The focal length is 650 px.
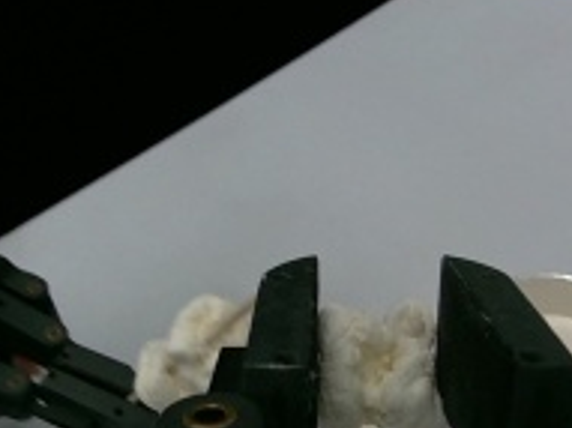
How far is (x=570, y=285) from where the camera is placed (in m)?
0.250

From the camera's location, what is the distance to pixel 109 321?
372 mm

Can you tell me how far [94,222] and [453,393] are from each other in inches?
16.44

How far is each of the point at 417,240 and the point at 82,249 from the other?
23.9 cm

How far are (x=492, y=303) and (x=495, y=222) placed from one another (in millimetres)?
241

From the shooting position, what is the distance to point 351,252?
335mm

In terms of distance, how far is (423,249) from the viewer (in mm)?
316

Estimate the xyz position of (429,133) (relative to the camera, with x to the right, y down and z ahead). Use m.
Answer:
(0.087, -0.048, 0.393)

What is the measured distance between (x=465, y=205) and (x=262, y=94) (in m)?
0.246

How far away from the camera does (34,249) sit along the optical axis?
47.5 centimetres

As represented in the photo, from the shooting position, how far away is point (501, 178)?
1.096 ft

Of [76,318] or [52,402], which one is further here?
[76,318]

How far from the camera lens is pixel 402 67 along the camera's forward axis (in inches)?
18.57

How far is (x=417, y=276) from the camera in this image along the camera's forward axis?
303 millimetres

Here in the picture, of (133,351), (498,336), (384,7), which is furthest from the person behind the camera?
(384,7)

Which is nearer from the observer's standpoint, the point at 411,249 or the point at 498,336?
the point at 498,336

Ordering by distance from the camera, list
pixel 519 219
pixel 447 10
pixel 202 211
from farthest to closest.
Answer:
1. pixel 447 10
2. pixel 202 211
3. pixel 519 219

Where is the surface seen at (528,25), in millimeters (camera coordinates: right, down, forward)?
(167, -129, 448)

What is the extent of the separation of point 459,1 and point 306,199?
0.241 meters

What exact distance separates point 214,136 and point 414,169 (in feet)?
0.618

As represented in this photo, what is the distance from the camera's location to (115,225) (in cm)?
45.5

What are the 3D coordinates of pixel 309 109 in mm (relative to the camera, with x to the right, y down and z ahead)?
(18, -75, 476)

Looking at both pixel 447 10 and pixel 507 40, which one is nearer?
pixel 507 40
